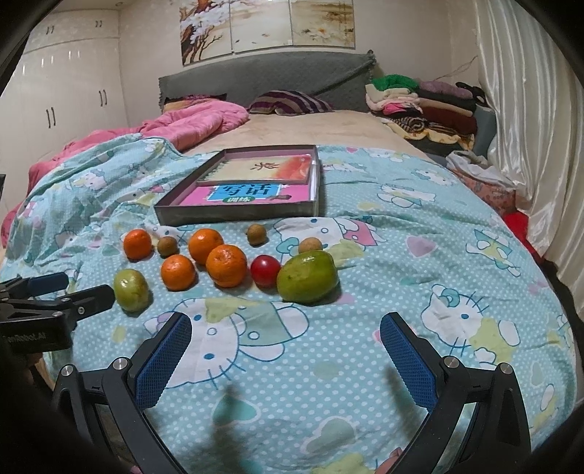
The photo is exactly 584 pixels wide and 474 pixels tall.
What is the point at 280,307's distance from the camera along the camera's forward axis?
176 mm

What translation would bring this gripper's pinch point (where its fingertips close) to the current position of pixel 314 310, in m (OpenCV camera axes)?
(0.020, 0.011, 0.042)

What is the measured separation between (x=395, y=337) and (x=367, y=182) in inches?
12.61

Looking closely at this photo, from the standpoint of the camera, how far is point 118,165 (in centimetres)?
42.0

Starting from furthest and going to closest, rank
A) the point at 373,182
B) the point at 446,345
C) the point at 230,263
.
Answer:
the point at 373,182 → the point at 230,263 → the point at 446,345

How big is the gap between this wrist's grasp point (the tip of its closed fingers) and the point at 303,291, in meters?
0.05

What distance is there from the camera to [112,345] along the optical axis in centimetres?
14.4

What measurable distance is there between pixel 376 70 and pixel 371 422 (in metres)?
2.40

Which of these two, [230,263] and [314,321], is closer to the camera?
[314,321]

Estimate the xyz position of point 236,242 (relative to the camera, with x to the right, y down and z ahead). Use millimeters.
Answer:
(-59, -8, 253)

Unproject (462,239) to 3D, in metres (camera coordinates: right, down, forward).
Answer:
(0.228, -0.014, 0.230)

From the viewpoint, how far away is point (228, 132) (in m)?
0.94

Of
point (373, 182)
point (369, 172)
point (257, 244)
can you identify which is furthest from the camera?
point (369, 172)

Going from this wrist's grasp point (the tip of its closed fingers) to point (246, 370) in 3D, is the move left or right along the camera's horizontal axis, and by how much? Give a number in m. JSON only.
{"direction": "left", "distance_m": 0.030}

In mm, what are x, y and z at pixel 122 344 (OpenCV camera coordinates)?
(-146, 84, 147)

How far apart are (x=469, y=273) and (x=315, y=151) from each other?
1.231ft

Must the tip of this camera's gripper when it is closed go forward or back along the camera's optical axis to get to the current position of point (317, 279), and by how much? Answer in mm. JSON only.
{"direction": "forward", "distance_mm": 46}

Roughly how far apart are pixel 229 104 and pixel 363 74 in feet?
4.06

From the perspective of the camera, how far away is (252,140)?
691 millimetres

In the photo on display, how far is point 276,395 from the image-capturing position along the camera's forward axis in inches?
4.79

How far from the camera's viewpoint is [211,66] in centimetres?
156.9

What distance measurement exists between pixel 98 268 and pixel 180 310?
14.7 centimetres

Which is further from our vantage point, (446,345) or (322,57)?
(322,57)

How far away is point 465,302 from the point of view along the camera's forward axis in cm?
16.3

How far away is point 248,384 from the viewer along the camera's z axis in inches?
5.09

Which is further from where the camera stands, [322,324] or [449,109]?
[449,109]

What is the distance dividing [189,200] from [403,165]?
45.2 centimetres
